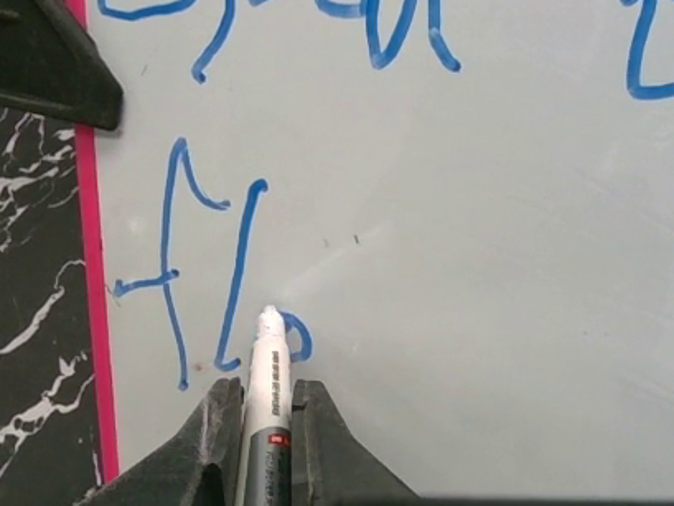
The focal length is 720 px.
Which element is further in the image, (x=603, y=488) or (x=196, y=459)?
(x=603, y=488)

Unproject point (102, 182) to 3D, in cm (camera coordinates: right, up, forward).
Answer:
(-7.1, 2.1, 21.4)

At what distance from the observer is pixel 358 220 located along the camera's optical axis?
199 millimetres

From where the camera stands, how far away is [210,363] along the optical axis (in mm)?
226

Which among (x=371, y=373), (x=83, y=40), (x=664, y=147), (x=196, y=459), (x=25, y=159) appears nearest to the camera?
(x=196, y=459)

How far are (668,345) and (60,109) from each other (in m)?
0.177

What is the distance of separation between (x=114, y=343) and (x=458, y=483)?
0.120 metres

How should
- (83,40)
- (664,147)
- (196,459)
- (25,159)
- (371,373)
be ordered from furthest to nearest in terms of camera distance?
(25,159) > (371,373) > (83,40) > (664,147) > (196,459)

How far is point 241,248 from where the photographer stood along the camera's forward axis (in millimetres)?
210

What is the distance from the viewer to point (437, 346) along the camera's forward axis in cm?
20.8

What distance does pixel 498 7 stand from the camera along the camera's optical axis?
170 mm

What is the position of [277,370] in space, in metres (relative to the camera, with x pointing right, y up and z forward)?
(-0.014, -0.027, 0.163)

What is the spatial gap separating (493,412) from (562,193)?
69 millimetres

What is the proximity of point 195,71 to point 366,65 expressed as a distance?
4.7 centimetres

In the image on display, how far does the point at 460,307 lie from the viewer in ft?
0.663

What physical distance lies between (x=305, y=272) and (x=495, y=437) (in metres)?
0.075

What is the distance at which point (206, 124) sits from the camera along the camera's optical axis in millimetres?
199

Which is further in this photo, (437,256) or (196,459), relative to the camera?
(437,256)

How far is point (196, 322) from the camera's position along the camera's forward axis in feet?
0.731

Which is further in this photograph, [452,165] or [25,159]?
[25,159]

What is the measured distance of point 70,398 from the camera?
35.1 cm

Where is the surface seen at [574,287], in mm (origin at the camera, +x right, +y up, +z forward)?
(63, -10, 192)

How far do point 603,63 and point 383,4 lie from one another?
5.3cm
